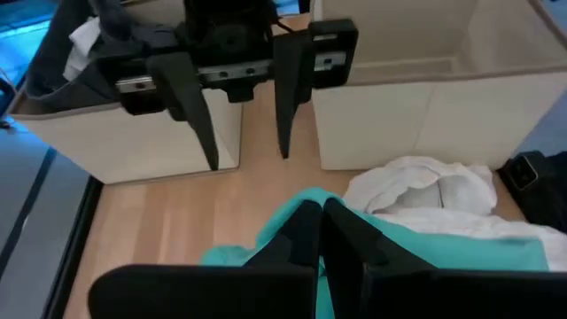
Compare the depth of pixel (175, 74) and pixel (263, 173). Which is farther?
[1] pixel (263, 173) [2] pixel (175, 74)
1
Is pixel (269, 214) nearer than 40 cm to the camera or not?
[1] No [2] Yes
1
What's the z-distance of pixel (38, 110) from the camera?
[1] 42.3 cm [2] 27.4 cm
1
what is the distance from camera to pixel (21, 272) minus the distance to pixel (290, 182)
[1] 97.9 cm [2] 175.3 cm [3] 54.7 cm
1
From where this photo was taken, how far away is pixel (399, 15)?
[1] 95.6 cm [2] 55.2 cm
2
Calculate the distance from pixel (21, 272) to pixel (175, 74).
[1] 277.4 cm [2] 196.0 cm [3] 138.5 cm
2
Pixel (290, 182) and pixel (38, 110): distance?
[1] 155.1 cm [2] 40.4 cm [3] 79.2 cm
2
